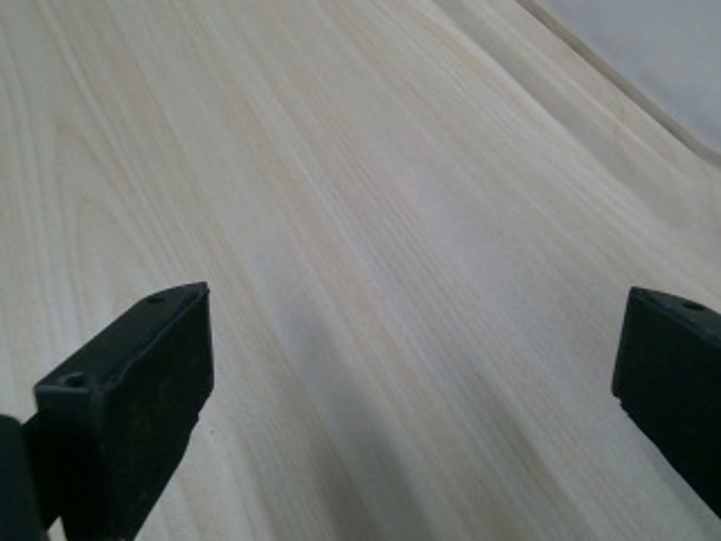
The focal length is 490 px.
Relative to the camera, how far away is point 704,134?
15.9cm

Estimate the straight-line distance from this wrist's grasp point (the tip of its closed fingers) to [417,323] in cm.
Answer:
3.4

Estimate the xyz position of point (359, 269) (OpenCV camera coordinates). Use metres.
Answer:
(0.000, 0.000, 0.154)

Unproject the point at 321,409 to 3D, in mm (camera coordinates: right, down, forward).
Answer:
(-11, 38, 135)

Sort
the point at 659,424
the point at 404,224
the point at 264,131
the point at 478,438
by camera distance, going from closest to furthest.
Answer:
1. the point at 659,424
2. the point at 478,438
3. the point at 404,224
4. the point at 264,131

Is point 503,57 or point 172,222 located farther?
point 503,57

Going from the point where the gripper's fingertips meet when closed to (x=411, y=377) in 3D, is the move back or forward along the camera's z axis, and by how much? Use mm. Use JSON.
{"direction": "forward", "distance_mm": 25}

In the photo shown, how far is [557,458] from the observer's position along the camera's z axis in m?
0.125

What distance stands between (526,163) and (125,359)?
0.145m

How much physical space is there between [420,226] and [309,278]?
0.130ft

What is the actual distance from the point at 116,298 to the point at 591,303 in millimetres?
146

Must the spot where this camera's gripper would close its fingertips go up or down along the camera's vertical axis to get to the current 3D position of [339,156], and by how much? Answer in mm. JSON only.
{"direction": "up", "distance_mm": 47}

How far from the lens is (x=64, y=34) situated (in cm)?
21.9

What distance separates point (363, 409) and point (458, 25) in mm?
162

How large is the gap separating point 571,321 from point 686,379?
6.7cm

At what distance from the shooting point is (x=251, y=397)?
0.452ft

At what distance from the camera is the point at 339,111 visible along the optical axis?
186mm

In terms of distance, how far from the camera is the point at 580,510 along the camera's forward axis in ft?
0.391

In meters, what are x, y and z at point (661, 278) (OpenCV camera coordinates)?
(0.091, 0.002, 0.146)

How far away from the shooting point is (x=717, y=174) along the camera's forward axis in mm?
162

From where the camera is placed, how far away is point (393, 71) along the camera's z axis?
0.637 feet

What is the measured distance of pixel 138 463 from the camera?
2.68 inches

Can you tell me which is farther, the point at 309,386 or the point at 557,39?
the point at 557,39

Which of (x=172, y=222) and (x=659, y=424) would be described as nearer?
(x=659, y=424)

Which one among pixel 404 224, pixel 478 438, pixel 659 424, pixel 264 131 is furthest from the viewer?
pixel 264 131

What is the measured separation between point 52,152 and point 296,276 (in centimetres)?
11.2

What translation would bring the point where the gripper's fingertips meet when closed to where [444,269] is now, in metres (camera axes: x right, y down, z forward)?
(0.016, -0.007, 0.040)
